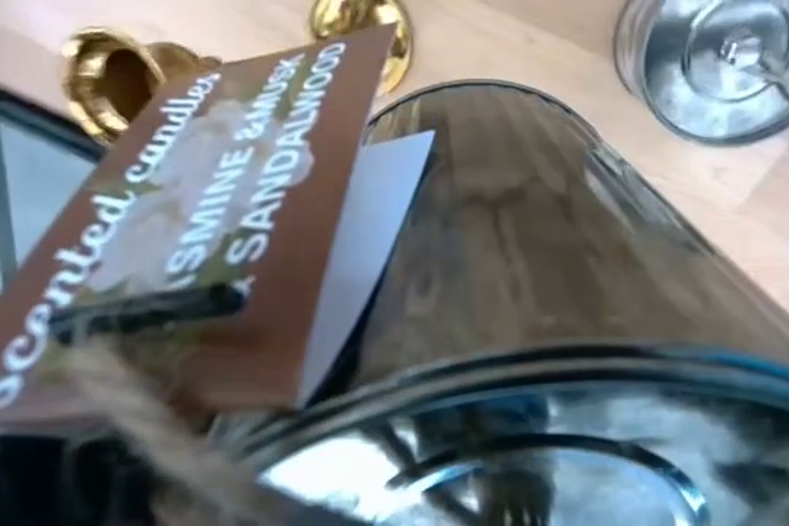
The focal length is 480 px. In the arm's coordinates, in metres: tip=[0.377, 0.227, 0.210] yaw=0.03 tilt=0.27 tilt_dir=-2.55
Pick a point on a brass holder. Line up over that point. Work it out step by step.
Brass holder: pixel (117, 70)
Going straight down, the gripper lands at: (540, 126)
Error right in the image ≈ -0.108 m
Error up in the image ≈ 0.052 m
Image right, in the arm's axes = (cos(yaw), sin(yaw)) = (cos(0.03), sin(0.03)) = (1.000, 0.030)
Image up, in the arm's axes = (-sin(yaw), cos(yaw)) = (-0.030, 1.000)
Move = error right · image right + error up · image up = -0.108 · (1.000, 0.030) + 0.052 · (-0.030, 1.000) = (-0.110, 0.049) m
Target = tip + move = (0.377, 0.227) + (-0.110, 0.049) = (0.267, 0.276) m
Distance to move = √((-0.110)² + 0.049²) = 0.120 m
Lined up already (within 0.02 m)? 0.120 ≥ 0.02, so no
